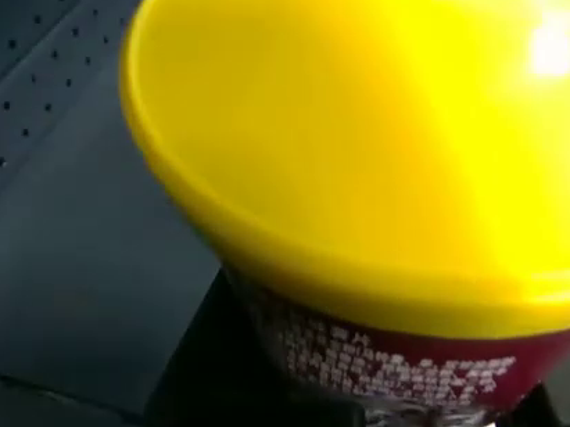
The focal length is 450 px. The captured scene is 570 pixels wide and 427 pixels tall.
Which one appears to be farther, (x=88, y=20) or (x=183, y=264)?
(x=88, y=20)

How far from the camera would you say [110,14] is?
38.2 cm

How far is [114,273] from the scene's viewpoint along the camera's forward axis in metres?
0.279

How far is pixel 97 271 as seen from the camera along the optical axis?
281 mm

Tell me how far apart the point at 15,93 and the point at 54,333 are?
15.5 cm

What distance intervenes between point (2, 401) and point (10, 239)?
3.70 inches

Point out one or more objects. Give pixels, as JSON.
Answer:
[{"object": "yellow lid", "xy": [438, 132]}]

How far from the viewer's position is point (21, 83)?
12.32 inches

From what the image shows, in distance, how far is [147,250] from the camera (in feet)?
0.946

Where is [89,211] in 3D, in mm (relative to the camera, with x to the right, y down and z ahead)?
(-120, -1, 304)

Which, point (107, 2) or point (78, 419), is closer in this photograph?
point (78, 419)

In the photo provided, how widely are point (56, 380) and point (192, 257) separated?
9.1cm

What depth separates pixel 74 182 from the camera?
0.317 metres

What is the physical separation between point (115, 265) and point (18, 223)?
0.224 ft

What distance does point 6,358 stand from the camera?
254 mm

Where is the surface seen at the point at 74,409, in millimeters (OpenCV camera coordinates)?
(-102, 97, 240)

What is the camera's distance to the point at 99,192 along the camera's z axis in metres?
0.313
